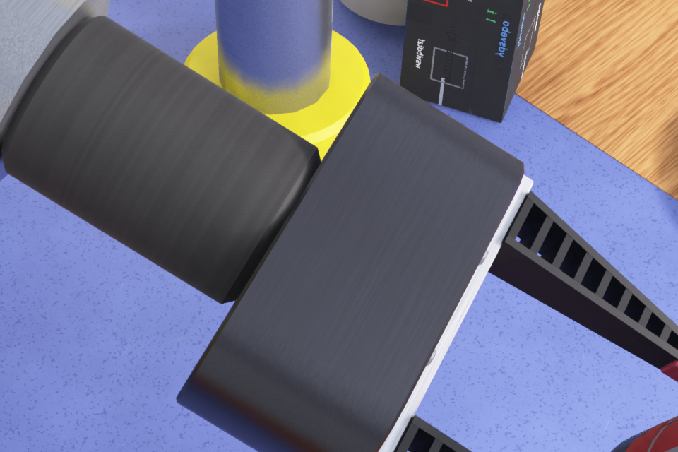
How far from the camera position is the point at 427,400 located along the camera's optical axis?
653 mm

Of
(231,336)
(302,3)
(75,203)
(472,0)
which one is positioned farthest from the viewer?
(472,0)

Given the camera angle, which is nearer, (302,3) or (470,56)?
(302,3)

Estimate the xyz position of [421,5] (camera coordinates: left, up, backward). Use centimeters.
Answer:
(-4.7, 12.5, -73.4)

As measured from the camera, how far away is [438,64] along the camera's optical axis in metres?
0.76

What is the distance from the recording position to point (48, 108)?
340 millimetres

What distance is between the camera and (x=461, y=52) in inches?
29.47

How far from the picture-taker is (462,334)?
0.68 meters

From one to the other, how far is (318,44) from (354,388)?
39.9 cm

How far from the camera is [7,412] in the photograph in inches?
25.26

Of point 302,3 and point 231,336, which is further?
point 302,3

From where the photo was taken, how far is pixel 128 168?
34.1 centimetres

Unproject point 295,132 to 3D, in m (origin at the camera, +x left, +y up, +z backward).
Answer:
(0.024, 0.052, -0.721)

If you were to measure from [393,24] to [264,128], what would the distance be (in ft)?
1.61

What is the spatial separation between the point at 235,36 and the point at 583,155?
0.22 meters

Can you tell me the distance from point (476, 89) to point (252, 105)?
136 millimetres

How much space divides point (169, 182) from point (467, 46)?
429 mm

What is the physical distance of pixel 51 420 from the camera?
0.64 m

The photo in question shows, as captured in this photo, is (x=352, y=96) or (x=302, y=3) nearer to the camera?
(x=302, y=3)

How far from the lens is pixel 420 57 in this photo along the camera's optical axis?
76.4 centimetres

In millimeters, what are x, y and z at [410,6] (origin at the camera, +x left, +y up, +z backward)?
(-41, 125, -738)

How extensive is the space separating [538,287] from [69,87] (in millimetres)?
149

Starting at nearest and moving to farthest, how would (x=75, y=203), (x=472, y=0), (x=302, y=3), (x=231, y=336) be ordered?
(x=231, y=336), (x=75, y=203), (x=302, y=3), (x=472, y=0)
